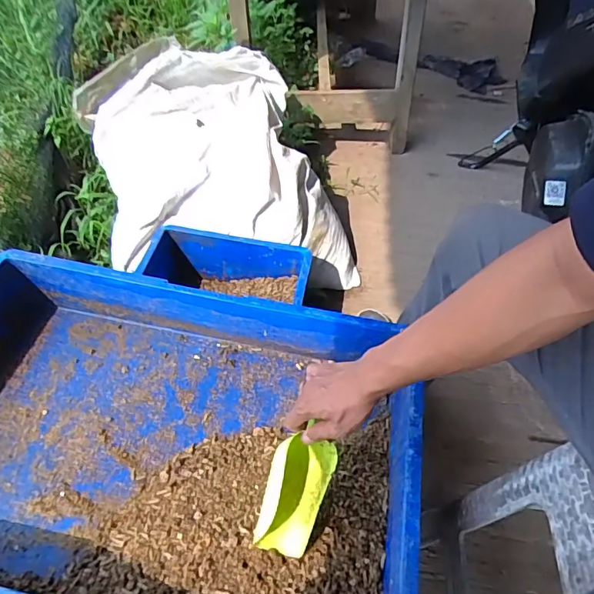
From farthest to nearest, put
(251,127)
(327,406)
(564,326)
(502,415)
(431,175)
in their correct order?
(431,175), (251,127), (502,415), (327,406), (564,326)

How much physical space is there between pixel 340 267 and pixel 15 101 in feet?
3.507

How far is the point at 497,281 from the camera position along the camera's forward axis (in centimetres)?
39.2

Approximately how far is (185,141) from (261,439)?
26.36 inches

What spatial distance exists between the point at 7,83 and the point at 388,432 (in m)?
1.451

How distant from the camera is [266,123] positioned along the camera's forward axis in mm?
1092

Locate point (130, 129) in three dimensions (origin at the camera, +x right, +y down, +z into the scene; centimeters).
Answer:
(-37.6, -37.7, 107.2)

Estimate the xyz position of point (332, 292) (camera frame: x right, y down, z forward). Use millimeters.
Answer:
(86, -10, 1139)

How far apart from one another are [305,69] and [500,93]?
80.2 centimetres

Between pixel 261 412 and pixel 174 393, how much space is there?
14.3 cm

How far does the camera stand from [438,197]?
4.653 feet

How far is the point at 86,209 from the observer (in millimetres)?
1157

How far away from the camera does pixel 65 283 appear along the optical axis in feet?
2.603

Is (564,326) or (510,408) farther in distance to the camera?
(510,408)

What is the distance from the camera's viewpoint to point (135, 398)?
0.750m

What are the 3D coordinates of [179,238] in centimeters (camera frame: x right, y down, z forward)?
(-25.7, -12.9, 104.2)

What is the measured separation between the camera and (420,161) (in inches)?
61.10

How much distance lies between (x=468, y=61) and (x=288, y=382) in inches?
73.70

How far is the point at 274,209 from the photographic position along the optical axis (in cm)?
106.3

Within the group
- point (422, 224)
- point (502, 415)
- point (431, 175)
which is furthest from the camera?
point (431, 175)

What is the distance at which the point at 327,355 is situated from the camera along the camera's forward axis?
2.616ft

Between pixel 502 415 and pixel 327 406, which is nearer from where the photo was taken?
pixel 327 406
